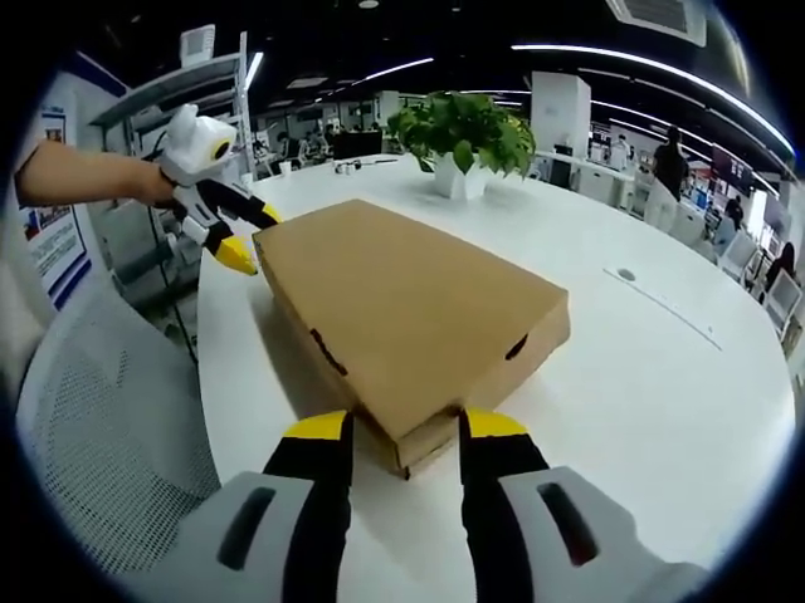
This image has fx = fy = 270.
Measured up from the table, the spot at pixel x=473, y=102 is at 26 centimetres.
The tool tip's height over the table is 7 centimetres.
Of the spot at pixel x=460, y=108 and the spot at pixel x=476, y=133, the spot at pixel x=460, y=108 is higher.
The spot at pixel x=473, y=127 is 20 centimetres above the table.
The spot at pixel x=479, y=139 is 17 centimetres above the table.
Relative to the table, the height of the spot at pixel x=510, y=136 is 18 centimetres.
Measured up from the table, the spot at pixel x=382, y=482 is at 0 centimetres.
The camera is 19 centimetres above the table.
